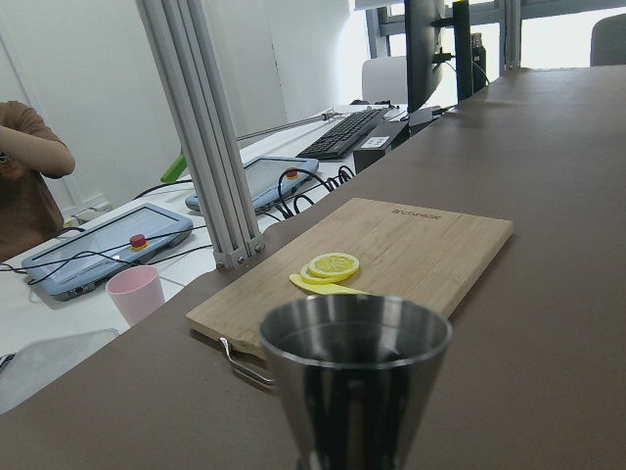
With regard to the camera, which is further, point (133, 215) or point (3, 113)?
point (3, 113)

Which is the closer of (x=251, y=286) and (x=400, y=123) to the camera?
(x=251, y=286)

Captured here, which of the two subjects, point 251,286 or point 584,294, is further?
point 251,286

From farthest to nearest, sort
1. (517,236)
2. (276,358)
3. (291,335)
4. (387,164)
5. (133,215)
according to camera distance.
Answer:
(133,215) → (387,164) → (517,236) → (291,335) → (276,358)

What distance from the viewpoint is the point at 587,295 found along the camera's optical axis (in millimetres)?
441

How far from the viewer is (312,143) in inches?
53.37

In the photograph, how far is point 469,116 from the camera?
105.1 centimetres

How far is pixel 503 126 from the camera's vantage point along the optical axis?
3.073 feet

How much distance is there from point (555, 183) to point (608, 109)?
40.5 centimetres

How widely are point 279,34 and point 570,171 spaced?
198.4 cm

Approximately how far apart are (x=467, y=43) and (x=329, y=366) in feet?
4.129

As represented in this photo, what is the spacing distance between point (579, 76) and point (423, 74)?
1.527 feet

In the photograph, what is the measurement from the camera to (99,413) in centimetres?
40.9

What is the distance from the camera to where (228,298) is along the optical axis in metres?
0.510

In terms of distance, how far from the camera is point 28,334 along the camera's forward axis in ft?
2.415

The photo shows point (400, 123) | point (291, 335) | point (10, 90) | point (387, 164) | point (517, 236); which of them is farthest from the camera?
point (10, 90)

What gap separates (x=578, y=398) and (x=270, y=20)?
2.321 meters

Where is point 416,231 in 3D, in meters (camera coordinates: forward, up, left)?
(0.575, 0.008, -0.130)

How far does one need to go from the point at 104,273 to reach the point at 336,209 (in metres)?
0.449

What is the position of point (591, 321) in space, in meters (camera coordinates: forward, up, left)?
(0.408, -0.076, -0.250)

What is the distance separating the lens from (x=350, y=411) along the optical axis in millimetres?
97

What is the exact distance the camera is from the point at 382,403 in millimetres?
96

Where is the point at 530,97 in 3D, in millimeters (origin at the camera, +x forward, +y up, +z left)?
(1107, 341, -529)
